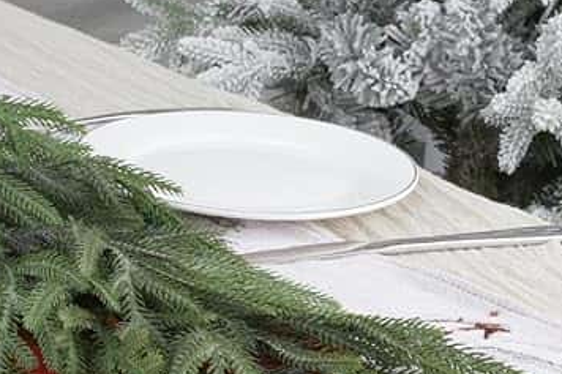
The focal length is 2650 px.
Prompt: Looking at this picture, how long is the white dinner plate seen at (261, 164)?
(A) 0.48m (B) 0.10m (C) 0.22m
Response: C

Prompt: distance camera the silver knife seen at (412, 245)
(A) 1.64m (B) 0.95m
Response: A

